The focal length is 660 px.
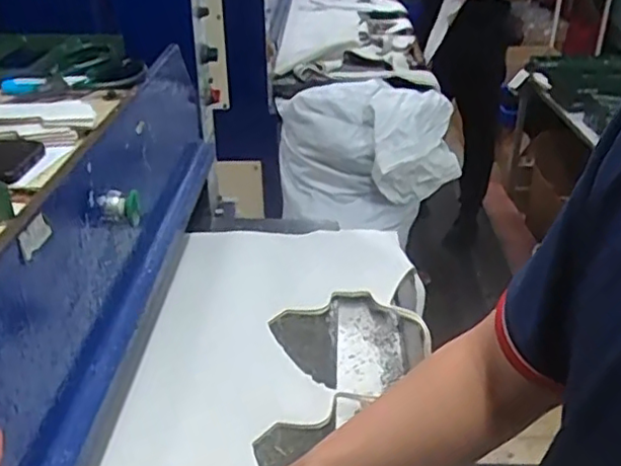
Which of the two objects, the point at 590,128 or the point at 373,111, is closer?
the point at 373,111

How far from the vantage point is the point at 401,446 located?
19.88 inches

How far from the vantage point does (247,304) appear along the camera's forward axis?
1006 mm

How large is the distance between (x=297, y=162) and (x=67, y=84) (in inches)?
38.31

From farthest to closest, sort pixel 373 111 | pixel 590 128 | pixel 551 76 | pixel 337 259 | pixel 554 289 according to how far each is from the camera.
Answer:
pixel 551 76, pixel 590 128, pixel 373 111, pixel 337 259, pixel 554 289

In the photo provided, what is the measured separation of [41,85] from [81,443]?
40.7 centimetres

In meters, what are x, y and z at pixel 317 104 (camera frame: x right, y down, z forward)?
(0.018, -0.324, 1.661)

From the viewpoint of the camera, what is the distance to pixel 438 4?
7.436ft

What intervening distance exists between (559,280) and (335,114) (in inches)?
51.74

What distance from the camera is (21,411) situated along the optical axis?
0.48 meters

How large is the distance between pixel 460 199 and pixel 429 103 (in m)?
1.14

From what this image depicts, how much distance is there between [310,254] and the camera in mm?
1097

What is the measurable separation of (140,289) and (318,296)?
0.42 metres

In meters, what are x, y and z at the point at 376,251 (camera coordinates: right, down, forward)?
(0.114, 0.032, 1.137)

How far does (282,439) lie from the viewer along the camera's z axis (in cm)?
71.7

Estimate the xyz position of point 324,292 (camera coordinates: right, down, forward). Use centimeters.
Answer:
(2.4, 10.0, 111.1)

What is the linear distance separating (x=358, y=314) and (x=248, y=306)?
0.17 meters

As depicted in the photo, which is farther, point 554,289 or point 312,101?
point 312,101

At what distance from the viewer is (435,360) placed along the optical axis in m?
0.52

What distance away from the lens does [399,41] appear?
220.6 cm

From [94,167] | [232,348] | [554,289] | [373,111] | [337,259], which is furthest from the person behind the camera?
[373,111]

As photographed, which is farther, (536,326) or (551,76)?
(551,76)

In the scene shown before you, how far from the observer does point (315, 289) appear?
110.1cm
